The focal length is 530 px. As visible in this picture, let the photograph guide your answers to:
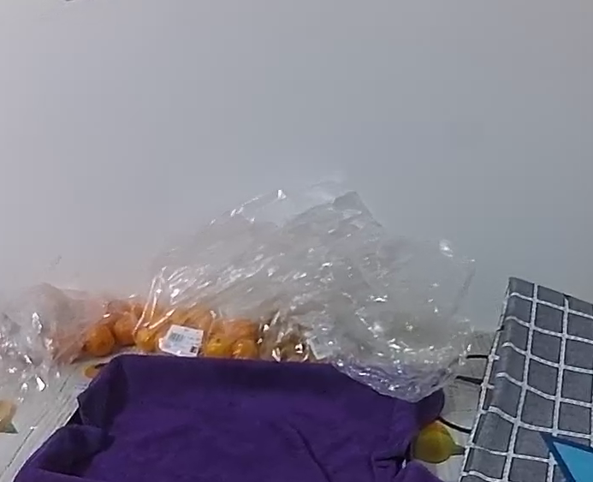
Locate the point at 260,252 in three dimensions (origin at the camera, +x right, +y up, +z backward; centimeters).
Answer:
(-4.5, -1.3, -67.2)

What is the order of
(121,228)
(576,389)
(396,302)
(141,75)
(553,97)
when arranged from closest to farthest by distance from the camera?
(576,389) < (396,302) < (553,97) < (141,75) < (121,228)

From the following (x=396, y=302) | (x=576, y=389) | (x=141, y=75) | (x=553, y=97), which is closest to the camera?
(x=576, y=389)

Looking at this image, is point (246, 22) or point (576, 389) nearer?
point (576, 389)

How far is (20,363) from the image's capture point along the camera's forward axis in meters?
0.567

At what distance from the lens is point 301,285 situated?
0.637 metres

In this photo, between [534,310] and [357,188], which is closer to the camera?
[534,310]

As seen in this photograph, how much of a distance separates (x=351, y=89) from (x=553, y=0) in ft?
0.954

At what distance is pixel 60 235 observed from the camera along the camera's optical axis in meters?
0.747

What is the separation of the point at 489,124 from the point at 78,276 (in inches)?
24.30

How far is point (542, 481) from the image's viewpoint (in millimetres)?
374

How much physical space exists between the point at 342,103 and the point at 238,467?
447mm

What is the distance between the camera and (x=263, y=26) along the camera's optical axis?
2.100 ft

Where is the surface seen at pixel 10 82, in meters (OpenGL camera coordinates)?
(-0.427, 0.261, -0.689)

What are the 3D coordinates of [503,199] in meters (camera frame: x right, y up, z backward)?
(0.268, 0.063, -0.662)

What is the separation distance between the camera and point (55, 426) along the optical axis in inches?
20.23

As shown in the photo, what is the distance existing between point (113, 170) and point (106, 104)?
0.309ft

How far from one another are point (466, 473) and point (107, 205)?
588 millimetres

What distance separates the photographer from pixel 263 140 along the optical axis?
0.680 m

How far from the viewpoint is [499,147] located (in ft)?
2.115

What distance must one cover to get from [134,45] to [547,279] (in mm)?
650

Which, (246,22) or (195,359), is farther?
(246,22)

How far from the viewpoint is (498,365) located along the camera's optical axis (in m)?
0.491
